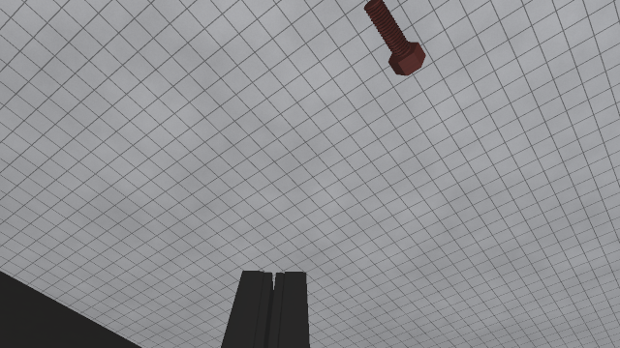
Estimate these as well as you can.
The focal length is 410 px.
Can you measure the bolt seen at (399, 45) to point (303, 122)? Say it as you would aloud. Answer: Nine centimetres
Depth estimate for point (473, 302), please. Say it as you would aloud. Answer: Forty-three centimetres
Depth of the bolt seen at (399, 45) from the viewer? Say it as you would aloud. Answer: Twenty-five centimetres
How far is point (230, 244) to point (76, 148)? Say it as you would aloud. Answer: Fifteen centimetres
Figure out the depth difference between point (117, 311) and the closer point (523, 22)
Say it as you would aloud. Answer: Eighteen centimetres
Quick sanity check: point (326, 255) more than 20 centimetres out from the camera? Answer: Yes
